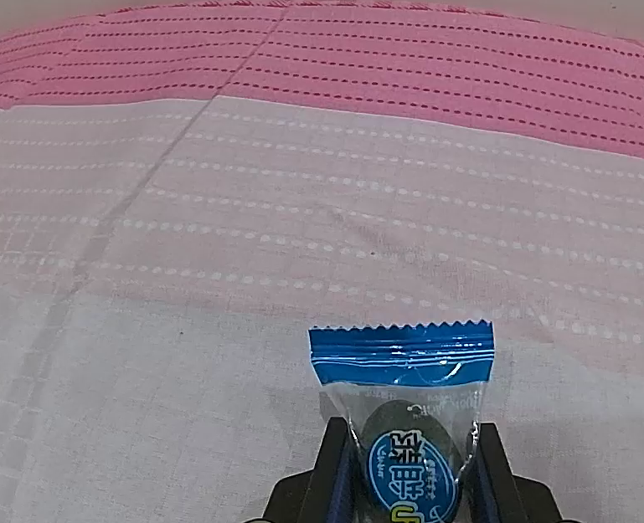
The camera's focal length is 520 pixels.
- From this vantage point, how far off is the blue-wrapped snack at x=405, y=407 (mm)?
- About 108 millimeters
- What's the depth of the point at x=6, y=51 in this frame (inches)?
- About 13.9 inches
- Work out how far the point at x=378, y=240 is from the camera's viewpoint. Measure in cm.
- About 17.4 centimeters
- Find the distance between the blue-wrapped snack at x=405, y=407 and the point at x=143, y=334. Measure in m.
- About 0.085 meters
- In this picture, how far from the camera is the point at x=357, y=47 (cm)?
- About 28.6 centimeters
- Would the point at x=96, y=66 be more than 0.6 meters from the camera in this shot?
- No
